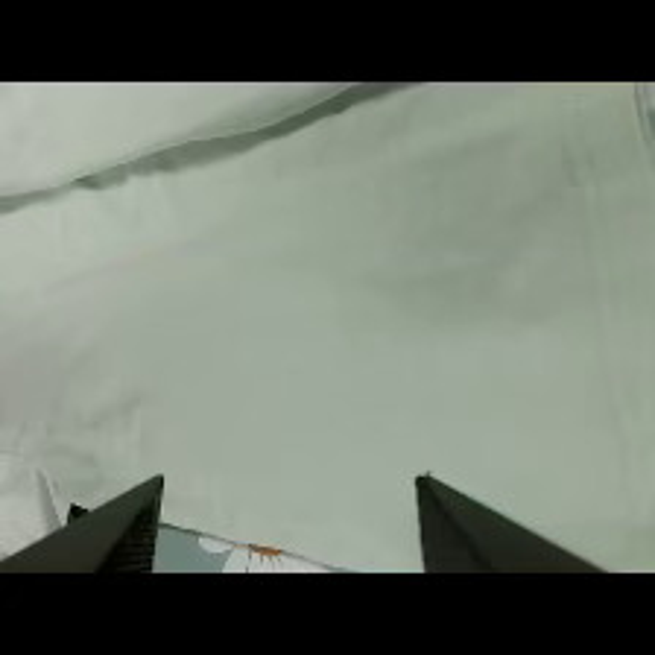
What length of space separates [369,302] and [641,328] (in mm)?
104

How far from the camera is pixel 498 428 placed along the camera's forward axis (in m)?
0.251

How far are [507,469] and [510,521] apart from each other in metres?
0.098

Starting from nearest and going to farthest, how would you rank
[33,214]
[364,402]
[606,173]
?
[606,173] < [364,402] < [33,214]

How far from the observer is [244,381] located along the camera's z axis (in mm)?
348

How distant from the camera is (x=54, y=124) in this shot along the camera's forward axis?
411mm

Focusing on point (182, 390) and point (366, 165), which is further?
point (182, 390)

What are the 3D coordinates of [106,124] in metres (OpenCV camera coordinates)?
(-0.100, -0.135, 0.378)

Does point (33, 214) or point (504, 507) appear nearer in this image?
point (504, 507)

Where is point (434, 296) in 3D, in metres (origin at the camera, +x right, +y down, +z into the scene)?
(0.058, -0.026, 0.258)

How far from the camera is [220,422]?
14.55 inches

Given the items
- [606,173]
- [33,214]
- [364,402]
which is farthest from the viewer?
[33,214]

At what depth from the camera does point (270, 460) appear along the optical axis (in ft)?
1.137

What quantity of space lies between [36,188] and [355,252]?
0.267 metres

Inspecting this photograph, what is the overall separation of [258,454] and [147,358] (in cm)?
10.2

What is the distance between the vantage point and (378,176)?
0.866 ft

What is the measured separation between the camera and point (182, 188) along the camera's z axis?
34.8 cm

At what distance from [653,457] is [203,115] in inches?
9.54

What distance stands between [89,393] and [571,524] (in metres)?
0.331

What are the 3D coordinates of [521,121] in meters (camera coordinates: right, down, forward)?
(0.078, -0.080, 0.221)

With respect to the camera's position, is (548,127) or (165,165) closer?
(548,127)

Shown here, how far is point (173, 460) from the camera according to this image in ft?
1.346

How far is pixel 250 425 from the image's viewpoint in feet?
1.157
